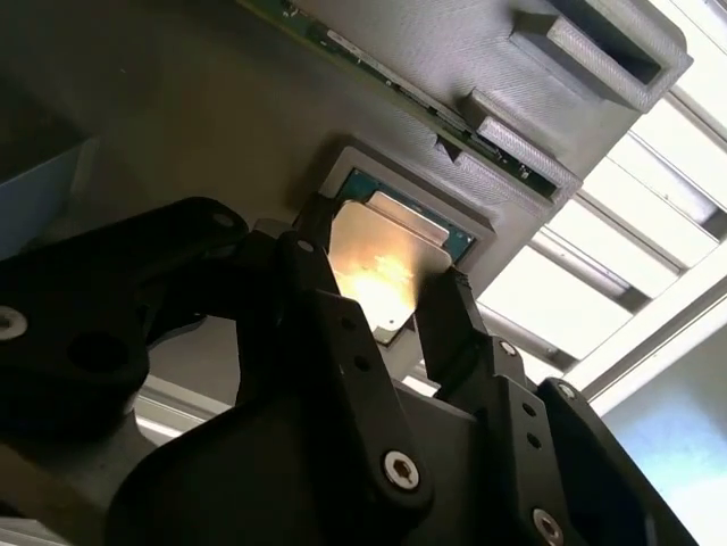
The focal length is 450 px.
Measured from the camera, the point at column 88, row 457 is 6 cm away.
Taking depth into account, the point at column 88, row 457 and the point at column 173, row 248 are 4 cm apart.
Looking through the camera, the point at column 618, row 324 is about 19 cm away.
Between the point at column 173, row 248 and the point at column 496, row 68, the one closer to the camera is the point at column 173, row 248.
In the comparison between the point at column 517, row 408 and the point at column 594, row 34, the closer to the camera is the point at column 517, row 408.
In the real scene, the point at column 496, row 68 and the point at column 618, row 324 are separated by 12 cm, point to point.
